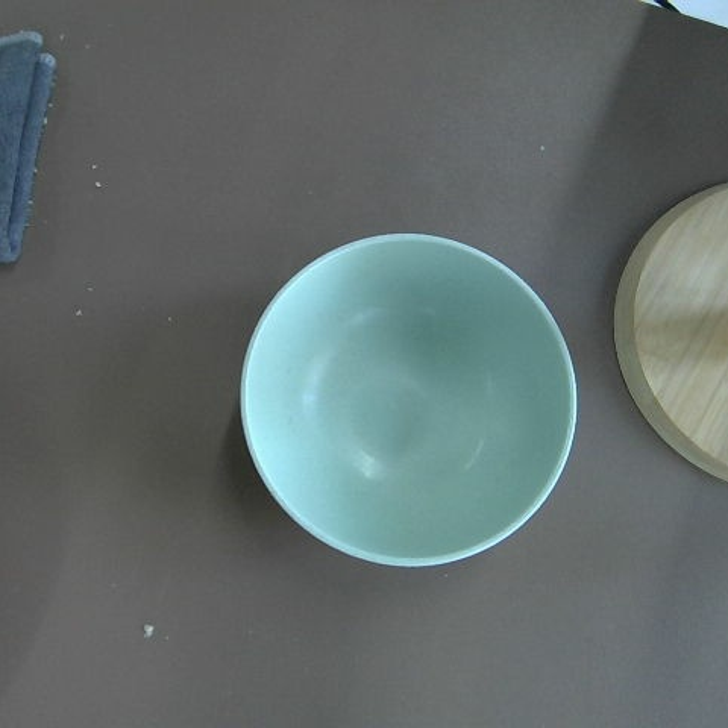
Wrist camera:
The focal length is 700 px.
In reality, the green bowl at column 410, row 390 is 13.3 cm wide.
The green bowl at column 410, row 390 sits 33.1 cm from the camera.
